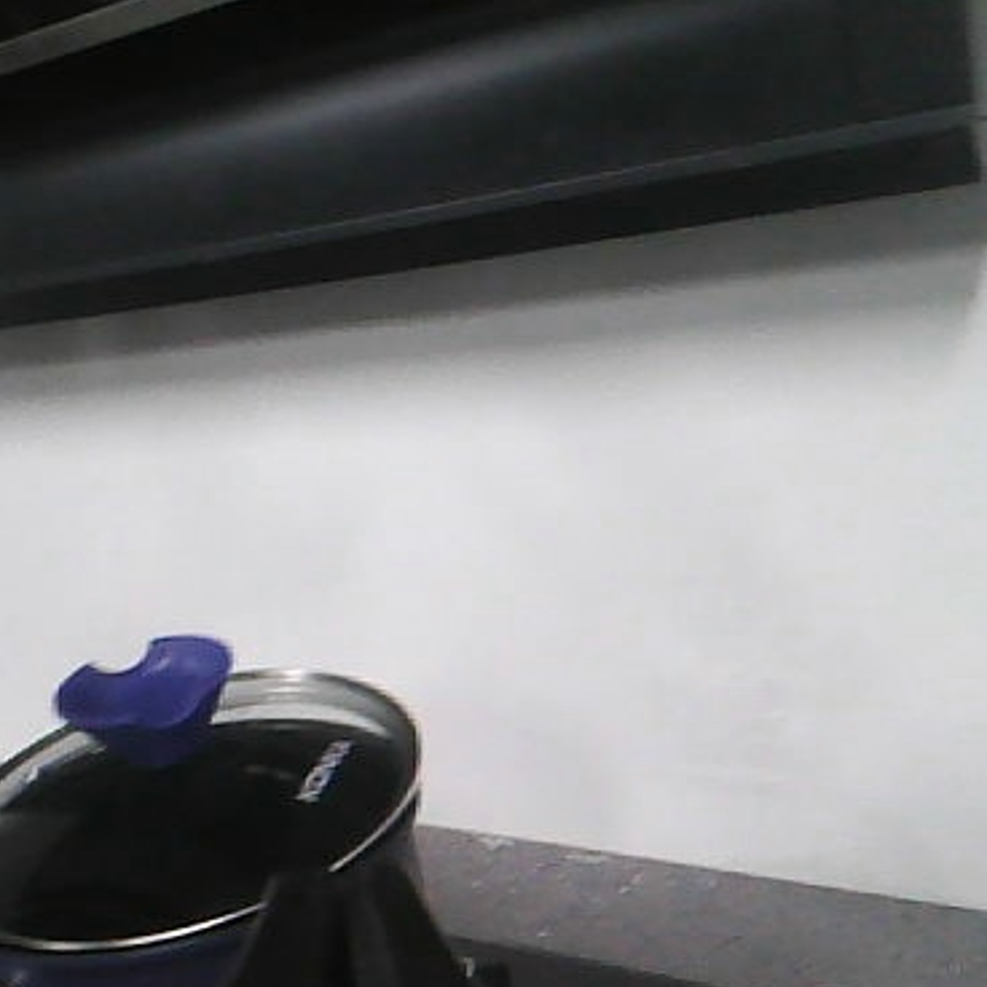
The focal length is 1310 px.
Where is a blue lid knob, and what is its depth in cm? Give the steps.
Location: (143, 690)
Opposite edges: (54, 700), (218, 700)
Span in pixels = 218 - 54 = 164 px
Physical span ≈ 5.5 cm
Depth = focal length * physical span / span in pixels = 1310 * 5.5 / 164 = 43.9 cm
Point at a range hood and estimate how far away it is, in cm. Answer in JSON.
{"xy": [293, 154], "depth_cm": 58.9}
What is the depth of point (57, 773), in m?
0.48
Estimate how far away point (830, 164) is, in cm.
45.5
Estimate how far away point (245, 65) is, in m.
0.59
